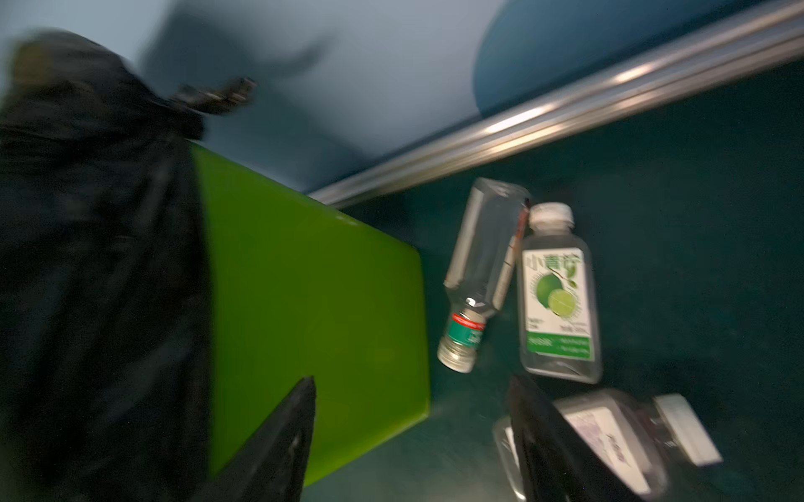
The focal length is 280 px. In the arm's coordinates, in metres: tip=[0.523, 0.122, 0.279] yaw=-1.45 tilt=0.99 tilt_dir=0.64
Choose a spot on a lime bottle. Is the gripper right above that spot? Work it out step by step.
Lime bottle: at (559, 339)
Going straight down, the gripper lands at: (549, 357)
Gap right in the image ~ 0.012 m
Gap up in the image ~ 0.015 m
Image right, in the arm's axes = (cos(yaw), sin(yaw)) = (cos(-1.45), sin(-1.45)) = (0.121, -0.993)
Image up, in the arm's axes = (-sin(yaw), cos(yaw)) = (0.993, 0.121)
Move = gap right * image right + gap up * image up = 0.012 * (0.121, -0.993) + 0.015 * (0.993, 0.121) = (0.016, -0.010) m
Target = tip + move = (0.523, 0.122) + (0.016, -0.010) = (0.539, 0.112) m
Length of the move = sqrt(0.016**2 + (-0.010)**2) = 0.019 m
Lined up (within 0.02 m)? 0.019 < 0.02, so yes
